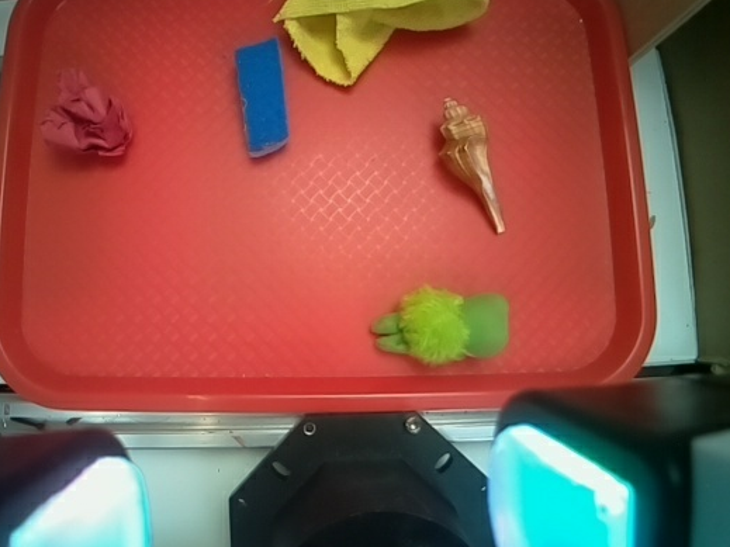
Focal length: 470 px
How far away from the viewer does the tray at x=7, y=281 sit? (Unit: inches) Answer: 10.7 in from the camera.
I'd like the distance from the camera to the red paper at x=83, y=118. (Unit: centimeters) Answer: The red paper at x=83, y=118 sits about 25.6 cm away.
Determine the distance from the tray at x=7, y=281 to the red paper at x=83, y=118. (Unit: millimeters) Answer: I'd say 109 mm.
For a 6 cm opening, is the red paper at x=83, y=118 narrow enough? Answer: yes
